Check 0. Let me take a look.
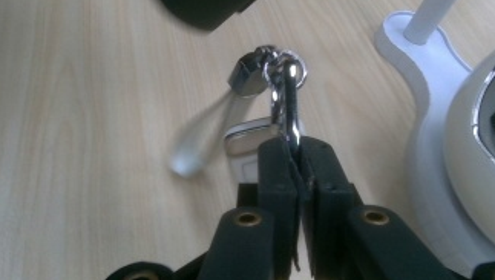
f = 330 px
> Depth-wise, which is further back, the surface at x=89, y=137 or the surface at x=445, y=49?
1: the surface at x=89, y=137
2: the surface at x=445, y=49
2
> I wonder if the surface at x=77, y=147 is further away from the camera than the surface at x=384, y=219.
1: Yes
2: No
1
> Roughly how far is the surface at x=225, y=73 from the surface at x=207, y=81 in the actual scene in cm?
1.6 centimeters
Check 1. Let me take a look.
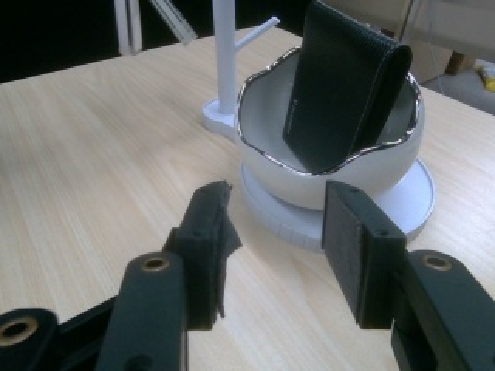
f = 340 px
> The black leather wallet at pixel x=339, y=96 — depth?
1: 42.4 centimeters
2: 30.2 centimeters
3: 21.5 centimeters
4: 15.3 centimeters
3
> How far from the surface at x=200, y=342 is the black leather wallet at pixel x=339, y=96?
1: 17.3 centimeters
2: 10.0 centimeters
1
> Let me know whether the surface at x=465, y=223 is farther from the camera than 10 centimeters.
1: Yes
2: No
1
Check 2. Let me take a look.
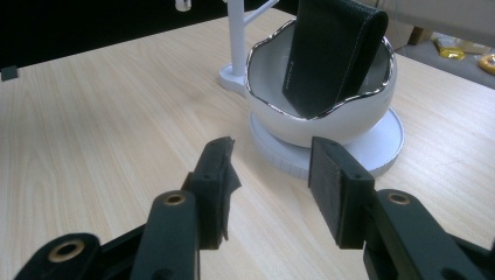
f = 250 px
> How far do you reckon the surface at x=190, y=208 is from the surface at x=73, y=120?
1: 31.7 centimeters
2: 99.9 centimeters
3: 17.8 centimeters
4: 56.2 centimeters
1
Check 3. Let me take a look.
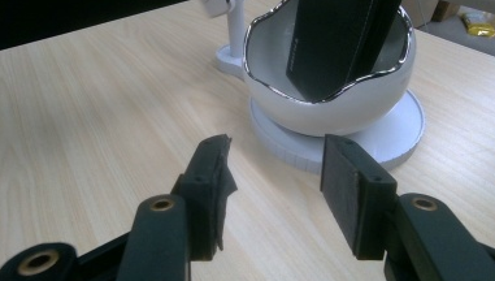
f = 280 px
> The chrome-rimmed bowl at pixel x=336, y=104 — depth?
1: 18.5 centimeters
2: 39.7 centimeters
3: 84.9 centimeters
1
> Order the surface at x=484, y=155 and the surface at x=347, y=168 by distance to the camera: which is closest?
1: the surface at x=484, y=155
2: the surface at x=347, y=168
2
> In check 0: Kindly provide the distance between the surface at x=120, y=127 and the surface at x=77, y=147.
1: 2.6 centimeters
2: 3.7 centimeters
1
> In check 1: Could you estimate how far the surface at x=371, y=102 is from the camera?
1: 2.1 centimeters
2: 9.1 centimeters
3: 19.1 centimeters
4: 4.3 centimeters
3
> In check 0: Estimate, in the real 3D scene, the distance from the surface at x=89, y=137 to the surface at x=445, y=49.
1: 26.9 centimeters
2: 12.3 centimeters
1
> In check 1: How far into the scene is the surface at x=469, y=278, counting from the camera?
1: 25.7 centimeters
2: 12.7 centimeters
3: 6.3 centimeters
3
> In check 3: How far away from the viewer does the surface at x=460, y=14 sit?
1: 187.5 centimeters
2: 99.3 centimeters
1
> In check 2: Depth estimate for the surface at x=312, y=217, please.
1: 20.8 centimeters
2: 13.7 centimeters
1
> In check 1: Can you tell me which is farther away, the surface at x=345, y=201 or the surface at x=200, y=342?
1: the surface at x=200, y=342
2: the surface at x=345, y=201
1
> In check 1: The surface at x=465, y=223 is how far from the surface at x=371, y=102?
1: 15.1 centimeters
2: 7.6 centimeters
1
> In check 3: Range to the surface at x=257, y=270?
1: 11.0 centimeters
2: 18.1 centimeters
2
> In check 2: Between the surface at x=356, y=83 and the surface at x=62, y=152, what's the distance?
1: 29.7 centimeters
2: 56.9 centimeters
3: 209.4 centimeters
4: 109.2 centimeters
1
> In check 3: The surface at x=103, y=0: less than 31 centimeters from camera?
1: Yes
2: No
2
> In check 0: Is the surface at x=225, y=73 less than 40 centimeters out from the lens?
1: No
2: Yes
2
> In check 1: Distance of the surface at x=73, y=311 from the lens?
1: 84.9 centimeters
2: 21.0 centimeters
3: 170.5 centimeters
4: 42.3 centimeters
2
